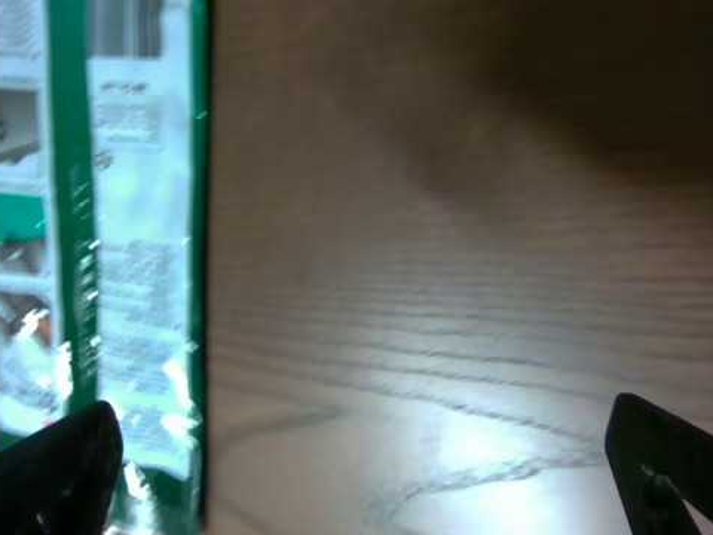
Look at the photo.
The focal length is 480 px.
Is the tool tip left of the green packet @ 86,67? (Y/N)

N

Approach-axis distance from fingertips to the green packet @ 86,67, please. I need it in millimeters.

153 millimeters

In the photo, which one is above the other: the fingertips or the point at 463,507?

the fingertips

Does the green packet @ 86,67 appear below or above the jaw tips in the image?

above

